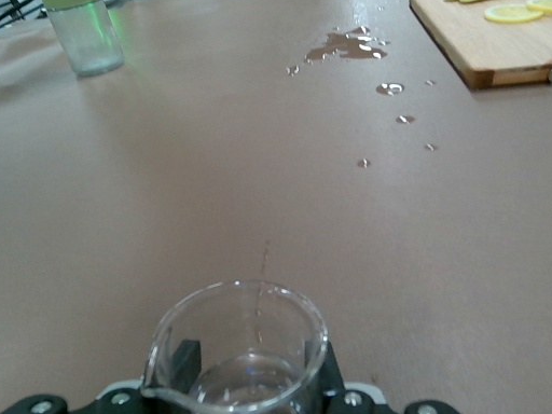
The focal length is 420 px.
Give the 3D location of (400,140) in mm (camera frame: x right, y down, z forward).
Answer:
(92, -49, 308)

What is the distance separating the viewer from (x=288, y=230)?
0.25 metres

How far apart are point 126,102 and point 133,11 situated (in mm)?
553

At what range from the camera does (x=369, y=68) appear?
0.43 meters

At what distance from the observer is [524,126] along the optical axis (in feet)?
0.97

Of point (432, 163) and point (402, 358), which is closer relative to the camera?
point (402, 358)

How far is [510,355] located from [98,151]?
0.34 m

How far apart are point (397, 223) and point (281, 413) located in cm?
14.0

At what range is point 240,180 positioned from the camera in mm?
297

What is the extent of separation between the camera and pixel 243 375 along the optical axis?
0.16 m

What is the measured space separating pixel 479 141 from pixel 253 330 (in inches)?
8.57

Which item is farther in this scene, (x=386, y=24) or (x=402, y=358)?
(x=386, y=24)

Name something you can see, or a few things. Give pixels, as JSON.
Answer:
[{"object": "glass beaker", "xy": [239, 376]}]

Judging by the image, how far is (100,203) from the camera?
302 millimetres

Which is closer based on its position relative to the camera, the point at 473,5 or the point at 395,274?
the point at 395,274

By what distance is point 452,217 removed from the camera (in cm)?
23.3

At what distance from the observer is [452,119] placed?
0.32 metres

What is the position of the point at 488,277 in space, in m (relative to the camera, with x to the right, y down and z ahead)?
(0.101, 0.034, 0.195)
